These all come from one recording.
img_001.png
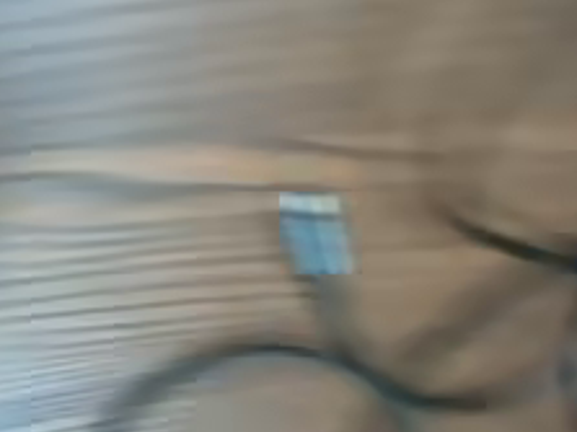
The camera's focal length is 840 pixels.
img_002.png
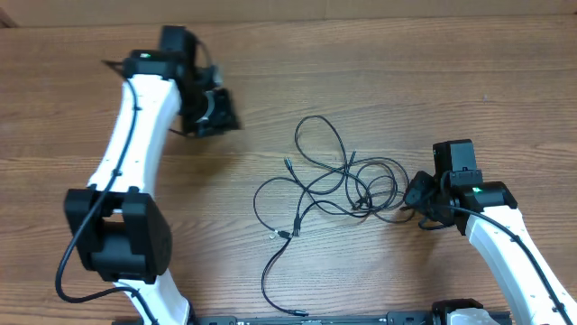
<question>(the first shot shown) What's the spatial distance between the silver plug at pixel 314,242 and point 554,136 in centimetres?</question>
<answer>about 9.6 centimetres</answer>
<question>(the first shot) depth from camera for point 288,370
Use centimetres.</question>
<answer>about 27.9 centimetres</answer>
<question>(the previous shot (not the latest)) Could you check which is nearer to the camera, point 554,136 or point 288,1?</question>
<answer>point 288,1</answer>
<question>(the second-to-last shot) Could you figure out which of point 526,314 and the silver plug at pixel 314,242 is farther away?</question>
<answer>point 526,314</answer>
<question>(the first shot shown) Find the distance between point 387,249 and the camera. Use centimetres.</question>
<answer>about 28.2 centimetres</answer>
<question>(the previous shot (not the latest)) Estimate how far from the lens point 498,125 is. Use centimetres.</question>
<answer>about 28.7 centimetres</answer>
